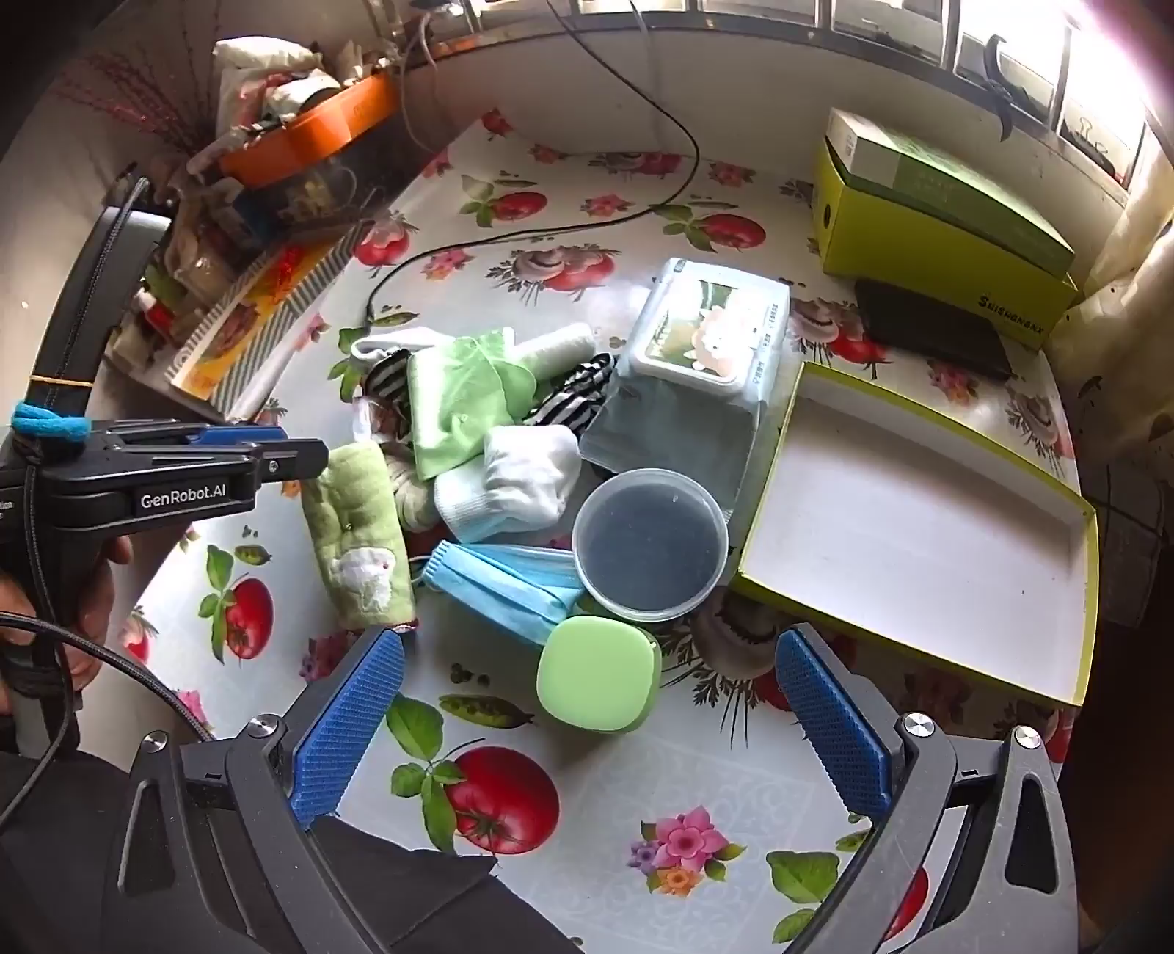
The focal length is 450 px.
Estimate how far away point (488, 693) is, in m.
0.238
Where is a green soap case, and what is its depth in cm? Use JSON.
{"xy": [599, 683], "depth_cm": 17.6}
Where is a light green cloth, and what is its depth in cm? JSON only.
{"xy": [459, 401], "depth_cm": 25.6}
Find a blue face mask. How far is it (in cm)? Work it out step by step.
Position in the image: (507, 588)
Edge pixels: (485, 617), (524, 547)
Size in pixels = √((524 - 485)² + (617 - 547)²) = 80 px
Actual size ≈ 4.3 cm
Depth = focal length · actual size / size in pixels = 450 · 4.3 / 80 = 24.2 cm
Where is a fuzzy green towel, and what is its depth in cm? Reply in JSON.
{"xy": [360, 529], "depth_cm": 23.3}
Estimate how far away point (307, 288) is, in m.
0.434
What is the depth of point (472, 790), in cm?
21.4
